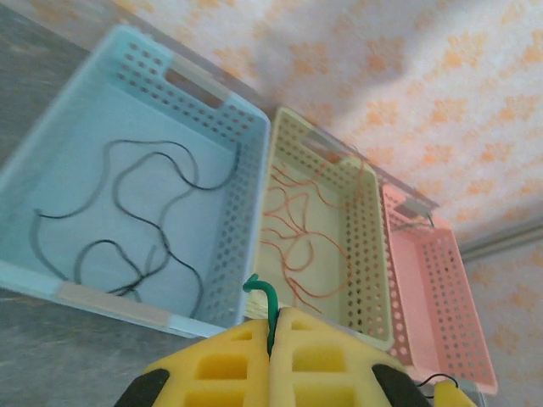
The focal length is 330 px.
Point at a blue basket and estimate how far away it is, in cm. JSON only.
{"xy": [125, 95], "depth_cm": 42.2}
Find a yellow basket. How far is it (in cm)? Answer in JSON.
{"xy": [302, 150], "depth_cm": 53.4}
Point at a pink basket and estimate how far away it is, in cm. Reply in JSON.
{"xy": [438, 332], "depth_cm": 58.7}
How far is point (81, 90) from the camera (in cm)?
32.4
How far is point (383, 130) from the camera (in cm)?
51.9
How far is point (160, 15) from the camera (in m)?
0.39
